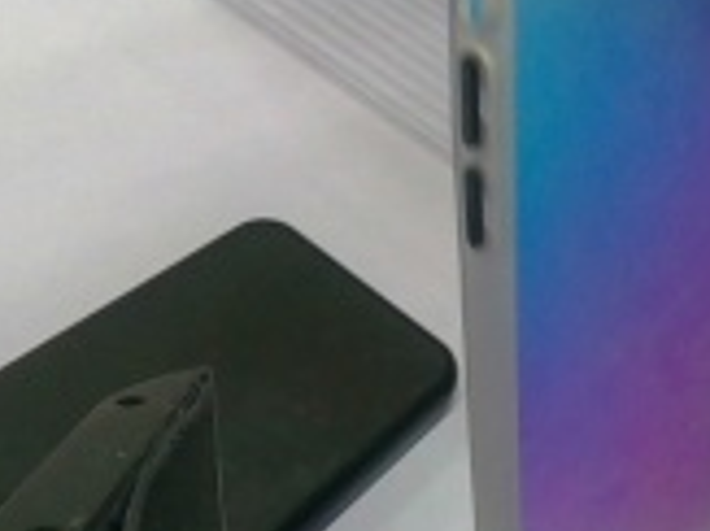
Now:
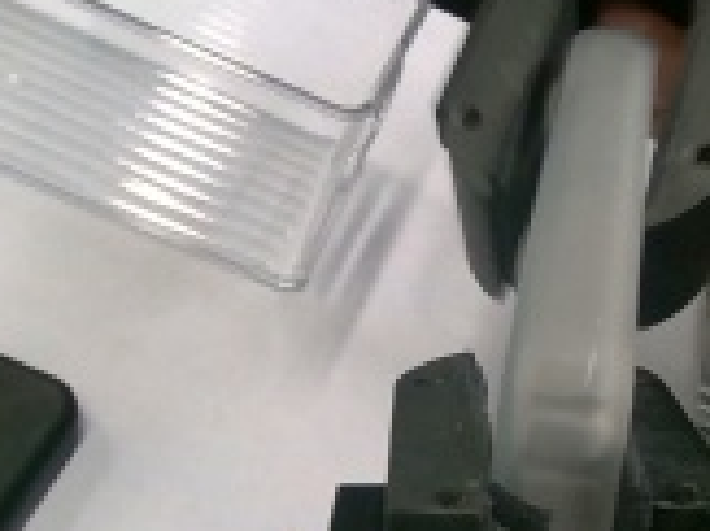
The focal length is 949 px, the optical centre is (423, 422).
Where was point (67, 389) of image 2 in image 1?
[451, 358]
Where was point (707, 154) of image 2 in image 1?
moved
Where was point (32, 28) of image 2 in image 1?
hidden
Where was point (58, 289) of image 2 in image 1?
[459, 264]
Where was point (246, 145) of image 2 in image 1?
hidden
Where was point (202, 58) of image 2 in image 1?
hidden
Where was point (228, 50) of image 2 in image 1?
hidden
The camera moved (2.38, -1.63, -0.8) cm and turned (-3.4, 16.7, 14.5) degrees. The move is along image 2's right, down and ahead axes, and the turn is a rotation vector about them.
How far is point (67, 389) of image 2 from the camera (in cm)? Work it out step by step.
Same point in image 1: (451, 358)
Lens distortion: small
Without the rotation = (451, 358) rotated by (3.4, -16.7, -14.5) degrees = (145, 329)
Parallax in x = 145 - 67 = 78 px
Pixels from centre = 145 - 423 = -278 px
Depth = (focal length * move right - pixels from centre * move ahead) / parallax = (949 * 2.38 - (-278) * (-0.8)) / 78 = (2258.62 - 222.4) / 78 = 2036.22 / 78 = 26.1 cm
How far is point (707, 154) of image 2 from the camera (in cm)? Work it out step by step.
Same point in image 1: it moved, so can't triangulate
Depth ≈ 11.4 cm
